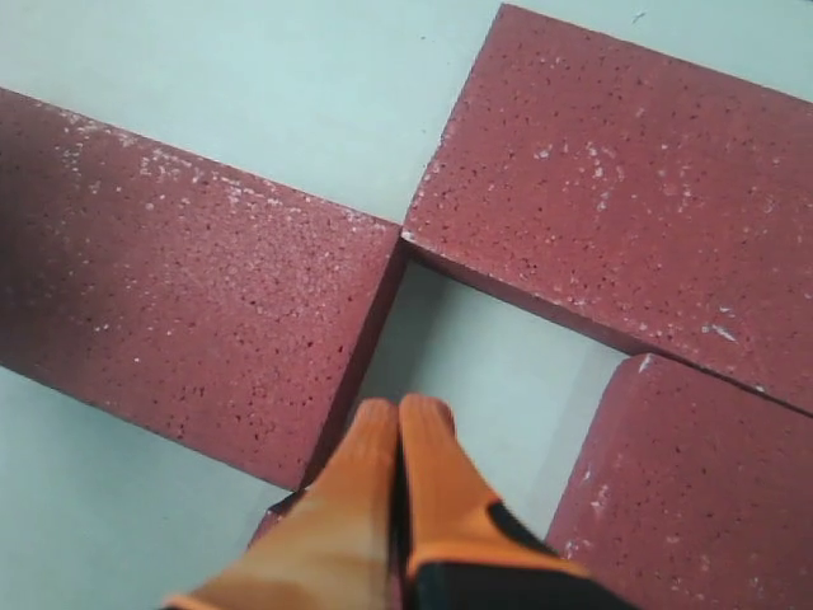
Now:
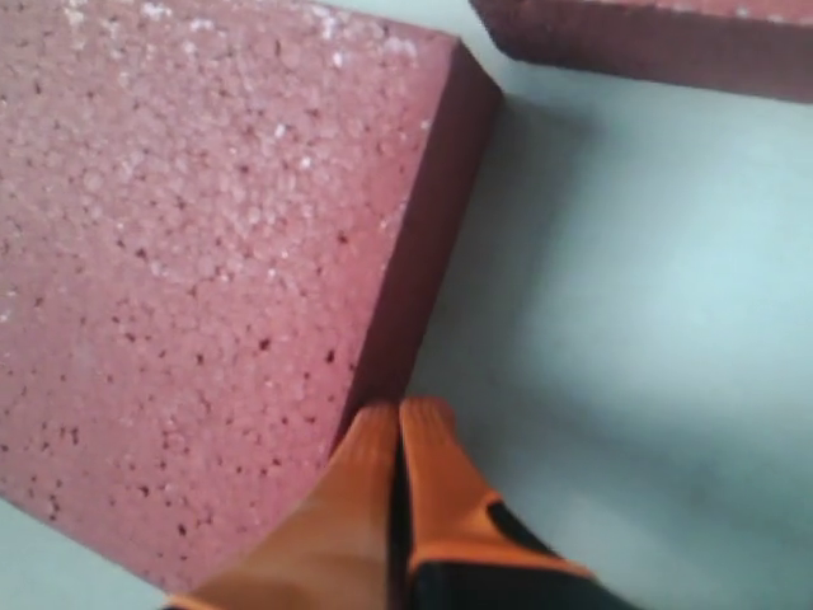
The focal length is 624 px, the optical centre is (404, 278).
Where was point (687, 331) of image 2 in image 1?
[464, 406]
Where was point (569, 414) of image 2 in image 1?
hidden
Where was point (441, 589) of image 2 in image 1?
on the gripper
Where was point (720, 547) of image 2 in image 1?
hidden
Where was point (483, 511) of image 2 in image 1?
on the gripper
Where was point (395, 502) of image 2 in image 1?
on the gripper
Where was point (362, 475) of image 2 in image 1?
on the gripper
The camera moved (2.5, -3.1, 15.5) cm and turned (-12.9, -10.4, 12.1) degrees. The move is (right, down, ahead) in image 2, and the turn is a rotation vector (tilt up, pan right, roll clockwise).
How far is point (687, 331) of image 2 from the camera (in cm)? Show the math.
Same point in image 1: (464, 406)
Lens distortion: small
Corrected for the turn = (464, 406) rotated by (12.9, 10.4, -12.1) degrees = (591, 239)
Shift in x = 591 - 687 = -96 px
Pixels from centre = 591 - 404 = 187 px
Depth = (focal length * move right - pixels from centre * move ahead) / shift = (624 * 2.5 - 187 * 15.5) / (-96) = (1560 - 2898.5) / (-96) = -1338.5 / (-96) = 13.9 cm
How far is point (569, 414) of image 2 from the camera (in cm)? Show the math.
Same point in image 1: hidden, so can't triangulate
Depth by eye: about 15.0 cm
